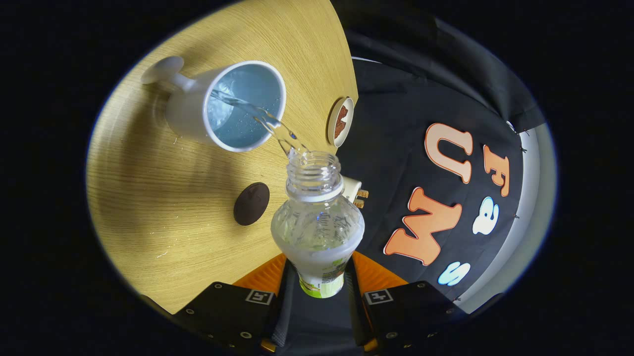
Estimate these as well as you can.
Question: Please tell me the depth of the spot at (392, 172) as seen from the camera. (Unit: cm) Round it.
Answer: Approximately 68 cm.

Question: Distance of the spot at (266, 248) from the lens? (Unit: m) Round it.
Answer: Approximately 0.46 m.

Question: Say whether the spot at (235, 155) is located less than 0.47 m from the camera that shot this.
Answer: Yes.

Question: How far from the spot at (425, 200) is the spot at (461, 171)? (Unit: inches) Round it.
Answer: Approximately 11 in.

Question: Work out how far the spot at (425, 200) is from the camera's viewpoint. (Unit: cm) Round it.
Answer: Approximately 62 cm.

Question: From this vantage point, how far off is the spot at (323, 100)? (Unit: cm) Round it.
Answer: Approximately 41 cm.

